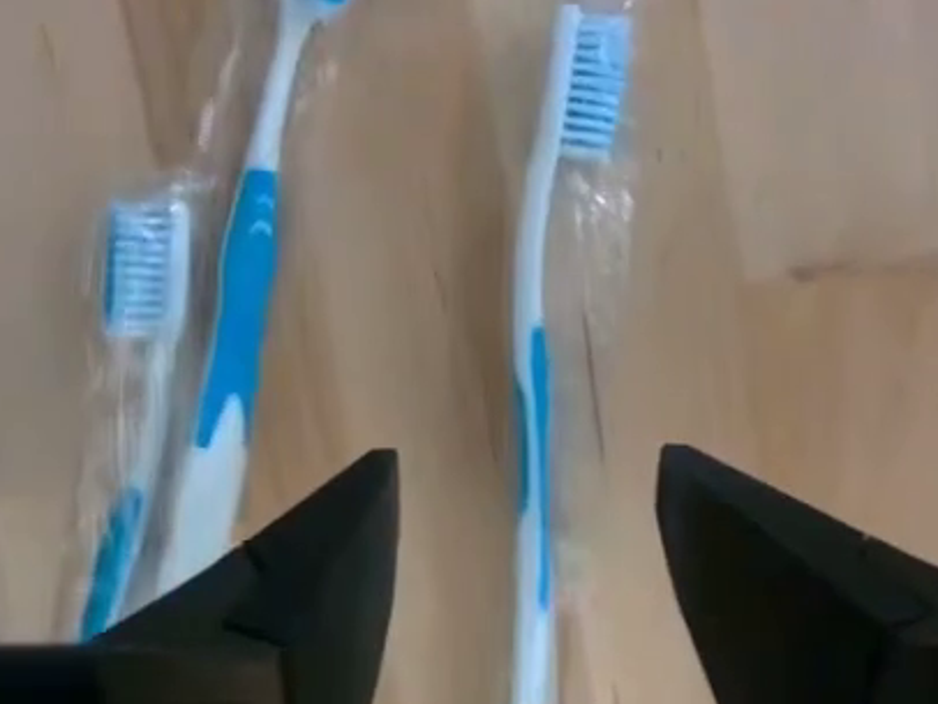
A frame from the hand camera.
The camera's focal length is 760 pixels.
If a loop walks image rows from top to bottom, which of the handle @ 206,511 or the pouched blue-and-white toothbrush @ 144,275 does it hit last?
The handle

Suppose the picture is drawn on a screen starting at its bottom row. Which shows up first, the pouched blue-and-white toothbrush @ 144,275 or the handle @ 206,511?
The handle

